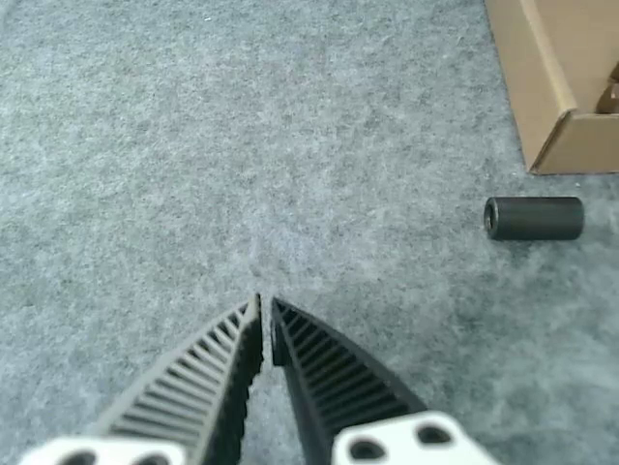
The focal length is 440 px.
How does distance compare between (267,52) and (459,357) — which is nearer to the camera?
(459,357)

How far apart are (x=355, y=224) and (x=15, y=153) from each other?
8.00 inches

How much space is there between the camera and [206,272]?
0.677 ft

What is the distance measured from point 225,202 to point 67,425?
0.120 metres

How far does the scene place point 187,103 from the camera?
0.838 feet

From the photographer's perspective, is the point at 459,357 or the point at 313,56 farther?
the point at 313,56

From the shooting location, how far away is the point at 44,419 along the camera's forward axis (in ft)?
0.610

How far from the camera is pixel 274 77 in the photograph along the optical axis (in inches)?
10.04

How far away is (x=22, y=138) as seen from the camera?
10.26 inches

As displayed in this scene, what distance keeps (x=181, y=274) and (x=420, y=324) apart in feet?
0.368

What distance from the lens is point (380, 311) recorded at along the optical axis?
18.8 centimetres

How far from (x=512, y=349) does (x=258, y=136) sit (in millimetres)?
162

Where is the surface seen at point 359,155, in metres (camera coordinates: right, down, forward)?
(0.026, -0.042, 0.226)

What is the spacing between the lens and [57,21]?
0.305m

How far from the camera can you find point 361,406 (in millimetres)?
87

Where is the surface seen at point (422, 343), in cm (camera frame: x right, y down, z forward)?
(4.7, 4.4, 18.1)

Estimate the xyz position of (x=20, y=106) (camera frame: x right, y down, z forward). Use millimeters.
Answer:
(-180, -81, 273)

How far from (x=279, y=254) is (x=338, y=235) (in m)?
0.030

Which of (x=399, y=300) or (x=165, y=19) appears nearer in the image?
(x=399, y=300)

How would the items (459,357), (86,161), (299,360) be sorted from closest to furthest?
(299,360) < (459,357) < (86,161)

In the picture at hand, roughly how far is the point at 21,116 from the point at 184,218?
0.140m

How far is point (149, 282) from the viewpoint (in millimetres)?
209

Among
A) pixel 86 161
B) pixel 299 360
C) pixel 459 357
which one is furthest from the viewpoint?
pixel 86 161
